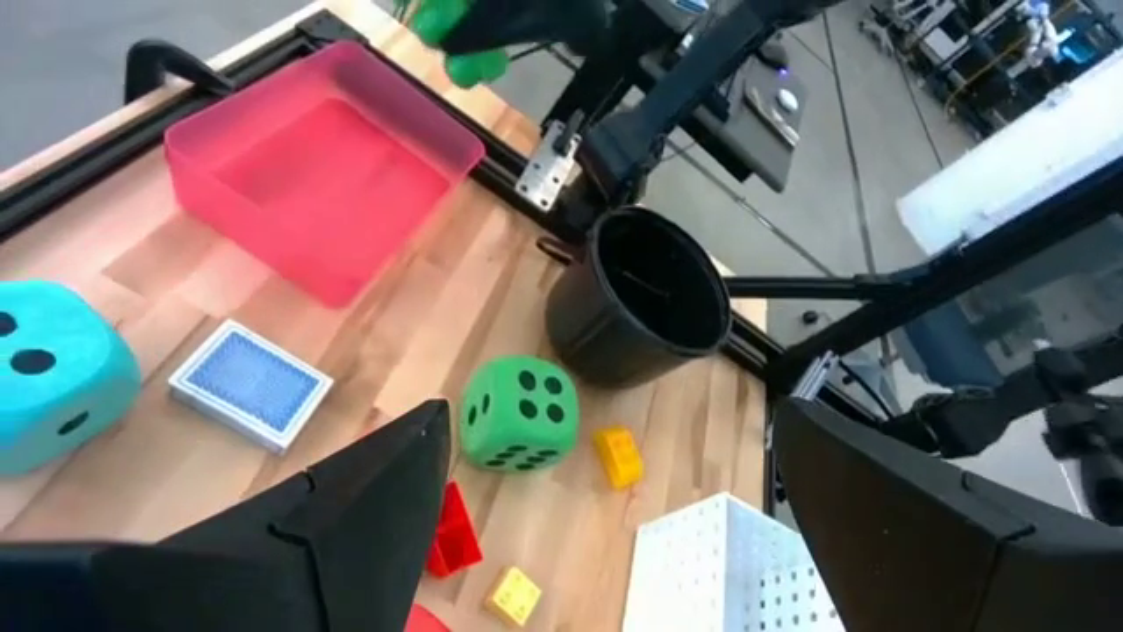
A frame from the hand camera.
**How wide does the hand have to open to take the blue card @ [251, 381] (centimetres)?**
About 9.1cm, judging by the image.

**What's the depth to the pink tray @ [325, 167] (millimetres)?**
It's roughly 577mm from the lens.

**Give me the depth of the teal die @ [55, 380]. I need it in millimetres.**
303mm from the camera.

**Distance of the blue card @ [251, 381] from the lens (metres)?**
The blue card @ [251, 381] sits about 0.417m away.

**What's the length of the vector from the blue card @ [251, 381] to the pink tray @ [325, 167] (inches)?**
Best guess: 10.1in.

